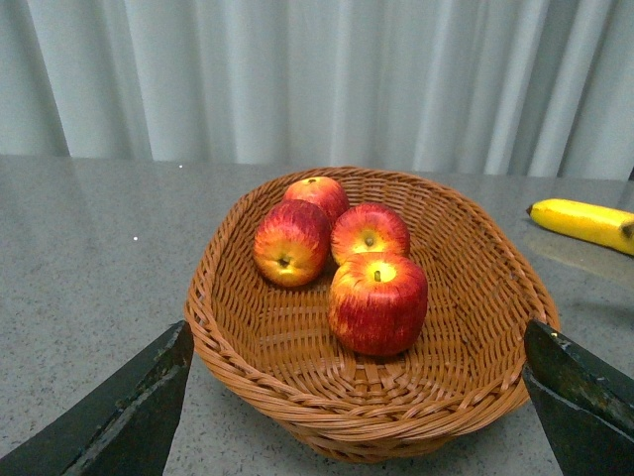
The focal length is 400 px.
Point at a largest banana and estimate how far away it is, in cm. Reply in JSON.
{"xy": [601, 225], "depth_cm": 43.6}
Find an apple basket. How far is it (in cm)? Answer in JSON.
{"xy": [355, 407], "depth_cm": 17.9}
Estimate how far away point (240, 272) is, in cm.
32.0
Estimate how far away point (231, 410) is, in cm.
25.1
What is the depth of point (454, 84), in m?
0.605
